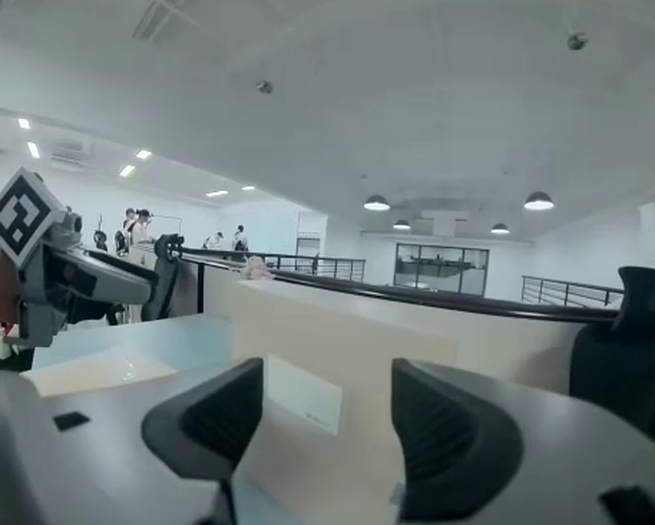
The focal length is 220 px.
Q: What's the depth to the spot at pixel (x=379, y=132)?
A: Estimated at 333cm.
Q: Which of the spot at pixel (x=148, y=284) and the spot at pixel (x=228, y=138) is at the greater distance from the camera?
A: The more distant is the spot at pixel (x=228, y=138).
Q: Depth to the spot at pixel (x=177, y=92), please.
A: 184cm, roughly.
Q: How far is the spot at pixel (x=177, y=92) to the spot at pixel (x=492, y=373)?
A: Around 353cm, point to point.
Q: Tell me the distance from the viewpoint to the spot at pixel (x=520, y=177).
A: Roughly 342cm from the viewpoint.
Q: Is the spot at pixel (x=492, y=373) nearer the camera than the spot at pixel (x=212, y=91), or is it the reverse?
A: The nearer one is the spot at pixel (x=492, y=373).
